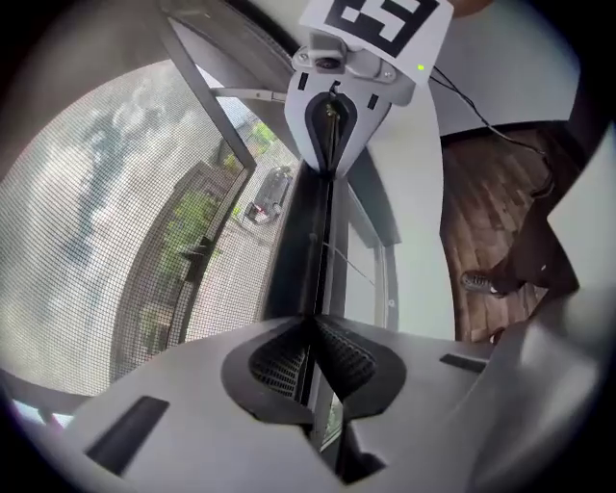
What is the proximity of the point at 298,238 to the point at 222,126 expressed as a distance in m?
0.53

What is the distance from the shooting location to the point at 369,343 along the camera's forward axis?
6.1cm

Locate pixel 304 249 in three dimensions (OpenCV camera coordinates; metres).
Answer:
(-0.003, 0.004, 0.128)

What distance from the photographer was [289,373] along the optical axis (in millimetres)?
74

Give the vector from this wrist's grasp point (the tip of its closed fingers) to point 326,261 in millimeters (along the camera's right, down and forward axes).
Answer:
(9, -39, 20)

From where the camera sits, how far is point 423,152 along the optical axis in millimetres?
385

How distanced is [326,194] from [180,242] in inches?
14.40

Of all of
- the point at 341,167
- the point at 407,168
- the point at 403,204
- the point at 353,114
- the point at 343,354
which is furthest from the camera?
the point at 403,204

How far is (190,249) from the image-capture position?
309mm

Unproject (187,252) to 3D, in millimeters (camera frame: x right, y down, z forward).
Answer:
(-303, 18, 303)

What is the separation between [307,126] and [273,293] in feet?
0.49

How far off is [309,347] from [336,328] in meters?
0.04

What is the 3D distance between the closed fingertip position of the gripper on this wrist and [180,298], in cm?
36.3

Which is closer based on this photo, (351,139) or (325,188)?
(351,139)

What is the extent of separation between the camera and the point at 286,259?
0.392 ft

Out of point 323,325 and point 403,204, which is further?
point 403,204

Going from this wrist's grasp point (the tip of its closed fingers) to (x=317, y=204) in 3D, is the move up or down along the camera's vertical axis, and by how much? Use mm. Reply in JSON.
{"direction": "up", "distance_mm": 95}

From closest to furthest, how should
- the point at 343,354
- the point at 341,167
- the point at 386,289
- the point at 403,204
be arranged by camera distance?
the point at 343,354
the point at 341,167
the point at 403,204
the point at 386,289

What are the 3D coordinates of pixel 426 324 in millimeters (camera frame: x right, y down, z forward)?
(626, 419, 582)

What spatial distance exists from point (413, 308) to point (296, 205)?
903 millimetres

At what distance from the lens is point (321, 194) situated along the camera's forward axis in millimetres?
149

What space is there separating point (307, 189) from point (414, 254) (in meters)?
0.96

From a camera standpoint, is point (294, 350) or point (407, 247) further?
point (407, 247)

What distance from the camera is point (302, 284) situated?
4.64 inches

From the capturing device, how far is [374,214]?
72.8cm

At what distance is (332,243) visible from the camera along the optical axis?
0.14 meters

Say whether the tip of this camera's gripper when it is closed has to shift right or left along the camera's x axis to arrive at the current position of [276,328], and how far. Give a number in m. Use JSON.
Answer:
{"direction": "left", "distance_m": 0.027}
